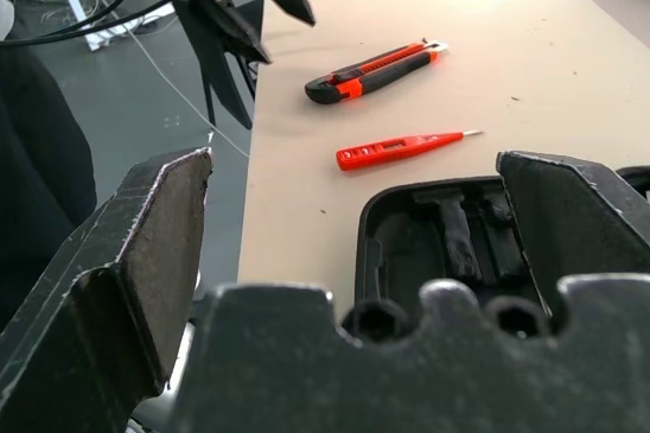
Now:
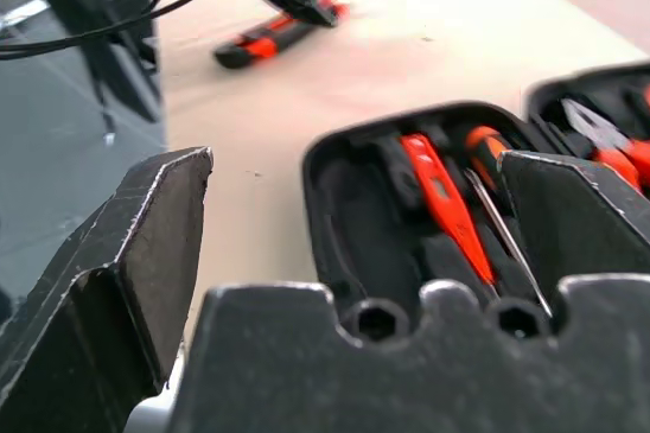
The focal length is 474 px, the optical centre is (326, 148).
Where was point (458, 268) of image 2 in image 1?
hidden
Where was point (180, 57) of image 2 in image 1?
[279, 86]
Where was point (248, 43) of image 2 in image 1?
[338, 81]
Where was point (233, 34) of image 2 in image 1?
[328, 72]
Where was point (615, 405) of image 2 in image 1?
on the gripper
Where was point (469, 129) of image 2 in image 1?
hidden
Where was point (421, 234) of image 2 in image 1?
hidden
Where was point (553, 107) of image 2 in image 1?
hidden
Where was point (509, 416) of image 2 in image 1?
on the gripper
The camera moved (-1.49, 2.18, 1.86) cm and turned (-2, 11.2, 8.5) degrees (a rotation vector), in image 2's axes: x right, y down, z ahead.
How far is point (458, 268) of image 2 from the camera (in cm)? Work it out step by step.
Same point in image 1: hidden, so can't triangulate
Estimated depth ≈ 22.9 cm
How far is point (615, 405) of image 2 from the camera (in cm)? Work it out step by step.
Same point in image 1: it moves with the camera, so can't triangulate
Estimated depth ≈ 4.0 cm
